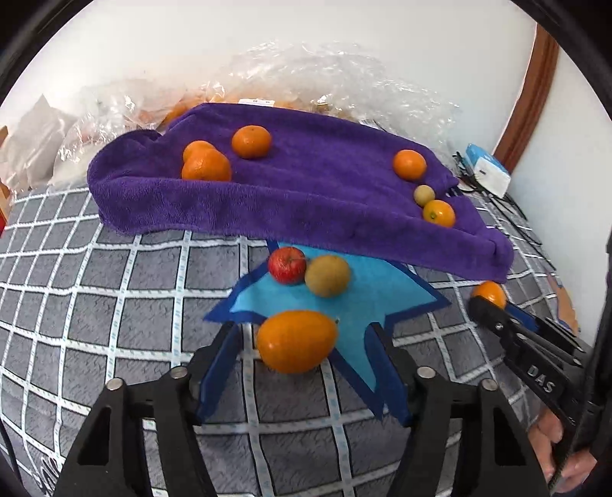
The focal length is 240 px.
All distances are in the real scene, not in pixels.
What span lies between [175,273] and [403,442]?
16.8cm

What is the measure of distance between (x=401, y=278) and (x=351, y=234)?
0.169 feet

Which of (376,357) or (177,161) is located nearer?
(376,357)

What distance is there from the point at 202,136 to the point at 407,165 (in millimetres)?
235

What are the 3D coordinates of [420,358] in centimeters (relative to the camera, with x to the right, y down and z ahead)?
(7.4, 5.8, 12.7)

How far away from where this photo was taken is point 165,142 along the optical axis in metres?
0.172

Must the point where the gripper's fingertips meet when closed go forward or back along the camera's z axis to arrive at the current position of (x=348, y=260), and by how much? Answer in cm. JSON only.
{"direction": "forward", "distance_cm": 3.4}

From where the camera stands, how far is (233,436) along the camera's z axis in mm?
84

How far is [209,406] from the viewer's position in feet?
0.215

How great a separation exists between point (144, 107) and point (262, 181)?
22.2 centimetres

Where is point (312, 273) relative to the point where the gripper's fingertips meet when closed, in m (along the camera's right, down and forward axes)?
(0.006, -0.030, 0.002)

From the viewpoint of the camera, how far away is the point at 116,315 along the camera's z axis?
0.352 ft

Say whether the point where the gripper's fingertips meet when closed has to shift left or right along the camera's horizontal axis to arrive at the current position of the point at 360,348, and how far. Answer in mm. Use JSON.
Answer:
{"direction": "right", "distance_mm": 34}

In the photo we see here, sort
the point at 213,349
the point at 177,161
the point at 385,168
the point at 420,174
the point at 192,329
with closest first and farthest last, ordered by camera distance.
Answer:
the point at 213,349, the point at 192,329, the point at 177,161, the point at 420,174, the point at 385,168

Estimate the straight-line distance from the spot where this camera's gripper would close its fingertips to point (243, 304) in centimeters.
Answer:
3.5

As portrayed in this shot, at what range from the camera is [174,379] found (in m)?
0.066

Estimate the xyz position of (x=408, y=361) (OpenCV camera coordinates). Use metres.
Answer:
(0.041, 0.037, 0.079)

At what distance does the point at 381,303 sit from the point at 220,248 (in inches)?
4.44

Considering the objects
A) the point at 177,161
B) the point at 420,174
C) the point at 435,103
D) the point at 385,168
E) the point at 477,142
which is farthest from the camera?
the point at 477,142

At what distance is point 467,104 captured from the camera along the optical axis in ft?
1.134

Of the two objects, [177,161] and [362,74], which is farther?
[362,74]

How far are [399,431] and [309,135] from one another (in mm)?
319

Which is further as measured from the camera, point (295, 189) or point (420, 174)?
point (420, 174)

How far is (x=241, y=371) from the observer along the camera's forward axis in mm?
106

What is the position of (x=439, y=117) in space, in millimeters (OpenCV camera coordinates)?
(254, -275, 317)

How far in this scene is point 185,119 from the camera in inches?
8.18

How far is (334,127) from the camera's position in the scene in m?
0.273
